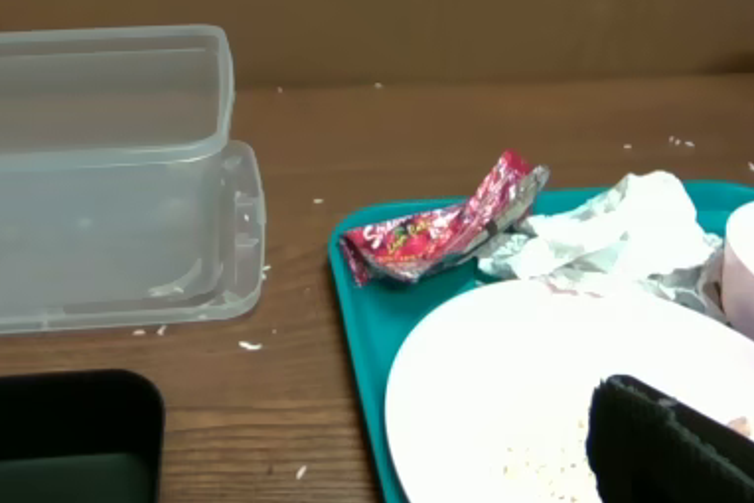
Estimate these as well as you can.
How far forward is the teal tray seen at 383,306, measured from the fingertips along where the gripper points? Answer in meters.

Approximately 0.211 m.

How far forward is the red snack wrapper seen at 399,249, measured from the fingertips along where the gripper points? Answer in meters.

Approximately 0.239 m.

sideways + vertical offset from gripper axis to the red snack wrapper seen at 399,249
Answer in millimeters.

65 mm right; 127 mm down.

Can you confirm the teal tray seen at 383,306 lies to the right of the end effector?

Yes.

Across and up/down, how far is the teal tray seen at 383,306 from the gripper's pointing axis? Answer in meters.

0.053 m right; 0.146 m down.

